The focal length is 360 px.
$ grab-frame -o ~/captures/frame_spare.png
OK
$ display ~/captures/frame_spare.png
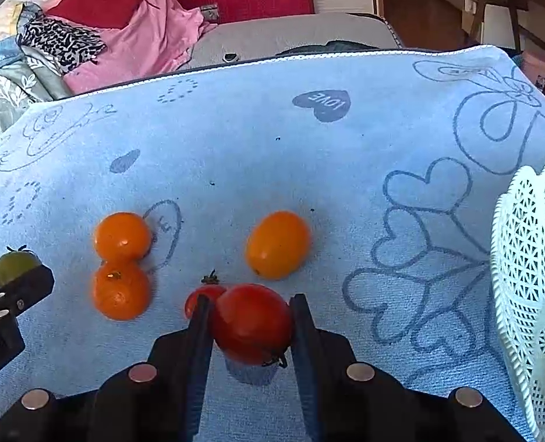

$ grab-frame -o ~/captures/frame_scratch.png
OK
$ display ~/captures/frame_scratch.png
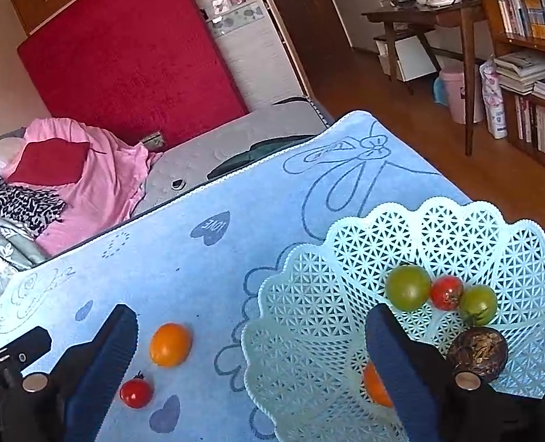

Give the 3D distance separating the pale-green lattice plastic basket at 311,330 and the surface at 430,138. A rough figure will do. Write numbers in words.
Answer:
One hundred ninety-eight centimetres.
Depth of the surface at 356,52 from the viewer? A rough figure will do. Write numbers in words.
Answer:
Four hundred fifty-nine centimetres.
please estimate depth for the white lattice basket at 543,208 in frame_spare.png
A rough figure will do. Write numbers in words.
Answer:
Seventeen centimetres.
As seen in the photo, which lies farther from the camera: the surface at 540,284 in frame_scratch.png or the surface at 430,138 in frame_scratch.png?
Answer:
The surface at 430,138 in frame_scratch.png.
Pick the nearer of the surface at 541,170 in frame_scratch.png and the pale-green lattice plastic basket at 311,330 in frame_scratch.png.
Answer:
The pale-green lattice plastic basket at 311,330 in frame_scratch.png.
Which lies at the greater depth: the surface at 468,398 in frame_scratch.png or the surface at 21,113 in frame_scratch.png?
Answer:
The surface at 21,113 in frame_scratch.png.
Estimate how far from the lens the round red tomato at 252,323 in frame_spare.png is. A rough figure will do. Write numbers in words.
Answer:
Eleven centimetres.
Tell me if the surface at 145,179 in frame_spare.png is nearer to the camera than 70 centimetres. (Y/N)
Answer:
Y.
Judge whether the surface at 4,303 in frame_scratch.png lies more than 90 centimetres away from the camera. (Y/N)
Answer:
N.
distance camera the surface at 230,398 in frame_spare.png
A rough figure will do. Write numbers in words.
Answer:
Seventeen centimetres.
